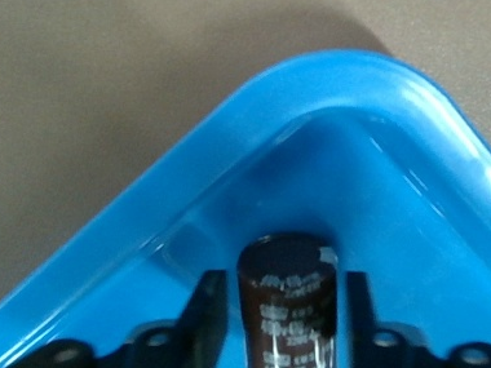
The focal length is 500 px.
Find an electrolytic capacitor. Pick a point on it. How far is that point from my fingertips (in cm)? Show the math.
Where the fingertips would meet: at (284, 317), depth ≈ 16.4 cm
Electrolytic capacitor: at (288, 324), depth ≈ 13.8 cm
Ahead = object depth - fingertip depth = 13.8 - 16.4 = -2.6 cm
Right of the fingertips ≈ 0.3 cm
Down from the fingertips ≈ -0.8 cm
Distance = √(ahead² + right² + down²) = √((-2.6)² + 0.3² + (-0.8)²) = 2.7 cm
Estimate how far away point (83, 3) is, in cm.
13.8
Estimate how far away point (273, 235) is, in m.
0.159
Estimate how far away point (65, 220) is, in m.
0.159
